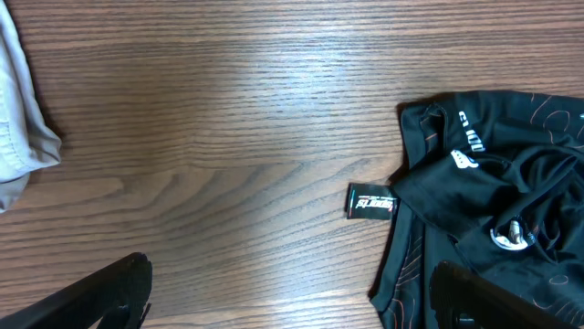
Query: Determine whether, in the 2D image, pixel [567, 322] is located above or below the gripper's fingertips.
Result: below
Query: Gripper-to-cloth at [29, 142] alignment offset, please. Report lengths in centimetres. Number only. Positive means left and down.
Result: (15.4, -0.9)
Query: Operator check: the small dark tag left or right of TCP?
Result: right
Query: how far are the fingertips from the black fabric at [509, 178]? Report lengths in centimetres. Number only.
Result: 21.1
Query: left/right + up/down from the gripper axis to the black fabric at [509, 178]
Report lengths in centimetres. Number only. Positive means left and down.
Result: (-16.6, 3.5)
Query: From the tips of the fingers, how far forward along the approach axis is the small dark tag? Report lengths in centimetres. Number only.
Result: 13.7
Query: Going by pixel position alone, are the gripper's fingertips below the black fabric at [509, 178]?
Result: yes
